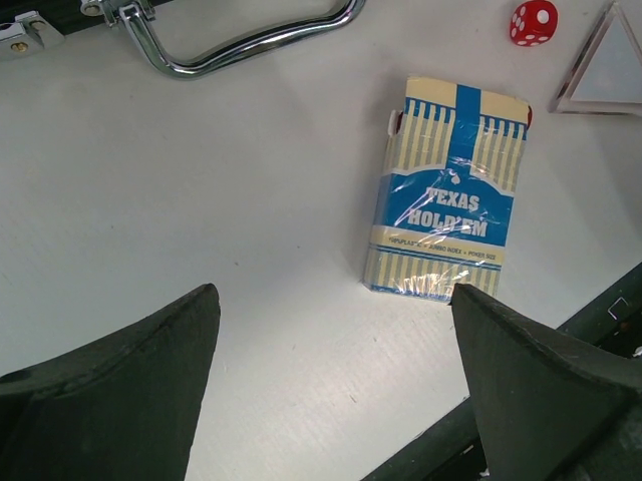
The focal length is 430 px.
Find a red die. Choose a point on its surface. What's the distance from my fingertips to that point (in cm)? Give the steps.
Where the fingertips would meet: at (335, 293), depth ~ 14.9 cm
Red die: at (533, 20), depth ~ 21.9 cm
Ahead = object depth - fingertip depth = 21.9 - 14.9 = 7.0 cm
Right of the fingertips ~ 10.0 cm
Down from the fingertips ~ -13.1 cm
Total distance = sqrt(ahead**2 + right**2 + down**2) = sqrt(7.0**2 + 10.0**2 + (-13.1)**2) = 17.9 cm
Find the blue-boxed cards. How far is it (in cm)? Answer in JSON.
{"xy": [448, 191], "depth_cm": 21.1}
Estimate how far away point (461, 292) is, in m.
0.139
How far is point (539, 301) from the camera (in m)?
0.245
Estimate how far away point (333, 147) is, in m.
0.223
